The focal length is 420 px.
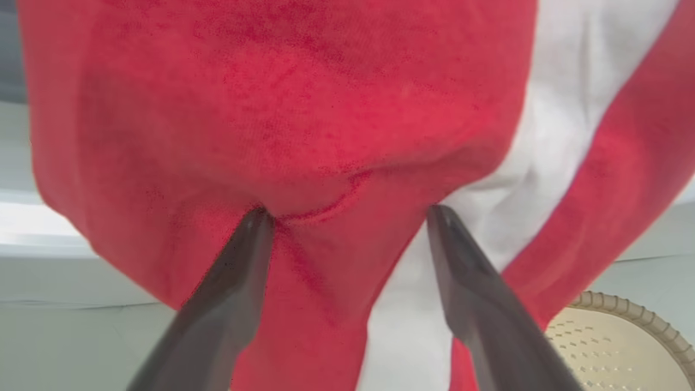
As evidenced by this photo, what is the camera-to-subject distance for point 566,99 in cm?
8.4

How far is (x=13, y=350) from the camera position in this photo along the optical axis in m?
0.347

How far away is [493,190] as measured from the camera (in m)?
0.094

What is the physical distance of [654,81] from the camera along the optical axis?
0.265ft

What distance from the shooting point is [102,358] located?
0.351 m

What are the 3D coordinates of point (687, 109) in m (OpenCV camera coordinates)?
(0.069, -0.017, 0.082)

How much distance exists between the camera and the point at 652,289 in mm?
413

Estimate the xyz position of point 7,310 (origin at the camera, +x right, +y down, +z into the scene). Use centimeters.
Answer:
(-29.3, 10.0, 35.3)

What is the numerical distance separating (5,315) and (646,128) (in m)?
0.460

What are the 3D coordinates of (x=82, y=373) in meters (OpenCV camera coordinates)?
(-0.220, 0.148, 0.348)

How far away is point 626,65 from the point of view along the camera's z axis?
80mm

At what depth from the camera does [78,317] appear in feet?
1.170

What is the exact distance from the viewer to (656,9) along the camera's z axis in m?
0.073
